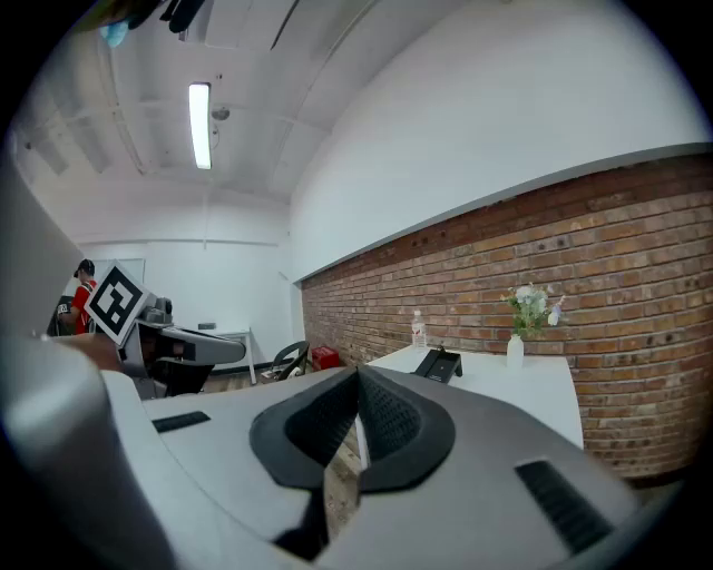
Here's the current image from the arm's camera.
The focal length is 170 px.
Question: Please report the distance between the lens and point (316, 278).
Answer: 2.25 m

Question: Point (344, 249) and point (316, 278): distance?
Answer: 0.98 m

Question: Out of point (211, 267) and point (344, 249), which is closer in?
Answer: point (344, 249)

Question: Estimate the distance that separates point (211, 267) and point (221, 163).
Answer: 1.68 m

